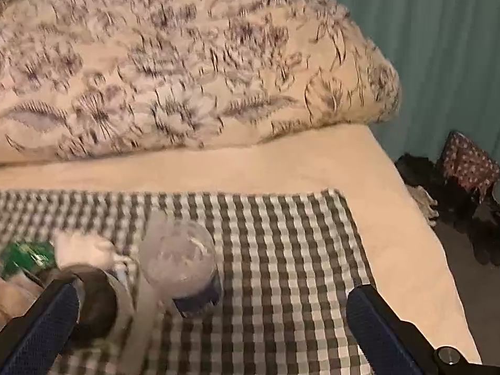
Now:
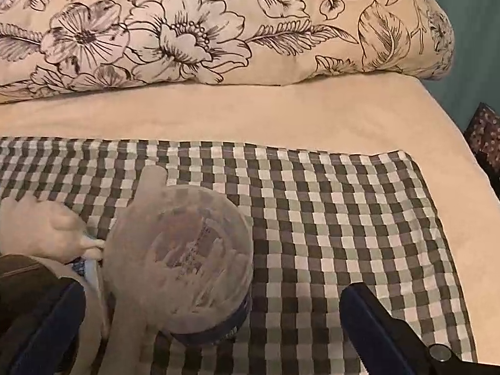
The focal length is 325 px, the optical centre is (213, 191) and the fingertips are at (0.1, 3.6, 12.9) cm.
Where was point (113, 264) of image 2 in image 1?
[134, 270]
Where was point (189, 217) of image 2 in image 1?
[181, 235]
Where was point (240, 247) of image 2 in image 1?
[214, 258]
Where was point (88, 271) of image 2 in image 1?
[120, 276]
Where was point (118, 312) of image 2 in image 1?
[140, 301]
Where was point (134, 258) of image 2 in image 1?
[147, 266]
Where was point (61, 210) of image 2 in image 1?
[100, 238]
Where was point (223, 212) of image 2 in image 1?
[203, 237]
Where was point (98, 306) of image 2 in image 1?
[127, 296]
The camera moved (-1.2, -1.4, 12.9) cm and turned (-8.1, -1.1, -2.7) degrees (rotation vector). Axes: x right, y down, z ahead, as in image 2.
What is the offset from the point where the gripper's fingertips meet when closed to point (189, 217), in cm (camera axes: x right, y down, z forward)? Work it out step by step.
In image 1: (181, 235)
Lens distortion: too large to triangulate
Depth ≈ 13.9 cm
Right of the camera = (x − centre x) × depth / focal length = (189 − 213) × 13.9 / 325 = -1.0 cm
Down from the camera = (y − centre y) × depth / focal length = (217 − 191) × 13.9 / 325 = 1.1 cm
From the fingertips = (right, down, depth) − fingertips = (-1.0, 1.1, 13.9) − (0.1, 3.6, 12.9) = (-1.1, -2.5, 1.0) cm
Would the fingertips close on that exact spot? no
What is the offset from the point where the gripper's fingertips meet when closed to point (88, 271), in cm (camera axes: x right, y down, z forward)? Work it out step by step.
In image 1: (120, 276)
Lens distortion: large, but it mostly cancels out here
Without the rotation = (120, 276) rotated by (8.1, 1.1, 2.7) degrees = (126, 224)
Parallax in y = 224 − 271 = -47 px
Pixels from centre = 224 − 191 = 33 px
Depth = (focal length × move down − pixels from centre × move ahead) / parallax = (325 × (-1.4) − 33 × 12.9) / (-47) = (-455 − 425.7) / (-47) = -880.7 / (-47) = 18.7 cm
Right of the camera ≈ -7.7 cm
Down from the camera ≈ 5.0 cm
From the fingertips = (right, down, depth) − fingertips = (-7.7, 5.0, 18.7) − (0.1, 3.6, 12.9) = (-7.8, 1.4, 5.8) cm
Would the fingertips close on that exact spot? no
